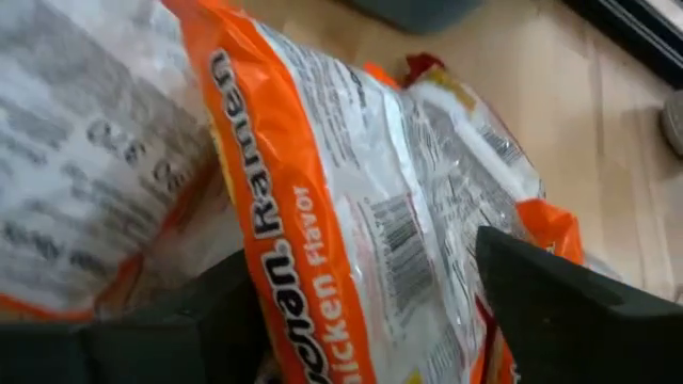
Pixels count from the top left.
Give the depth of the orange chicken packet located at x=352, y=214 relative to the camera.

About 76 mm.

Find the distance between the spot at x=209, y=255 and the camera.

About 103 mm.

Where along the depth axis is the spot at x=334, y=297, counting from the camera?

About 66 mm.

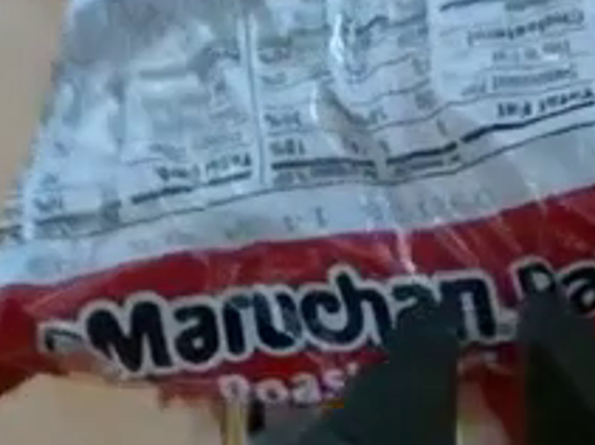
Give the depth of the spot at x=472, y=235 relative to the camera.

About 117 mm.

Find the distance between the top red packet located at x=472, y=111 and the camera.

About 120 mm.

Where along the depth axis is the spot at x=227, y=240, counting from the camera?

About 124 mm.

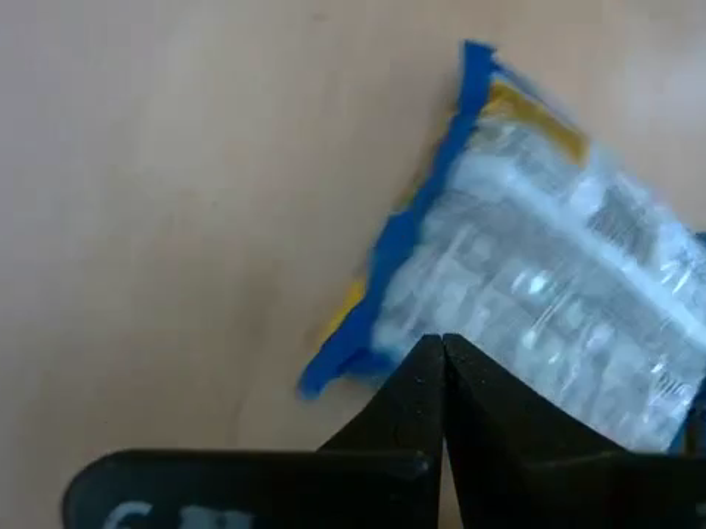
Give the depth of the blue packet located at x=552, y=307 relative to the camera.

About 130 mm.

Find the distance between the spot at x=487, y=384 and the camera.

About 77 mm.

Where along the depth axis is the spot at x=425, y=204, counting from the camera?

About 134 mm.

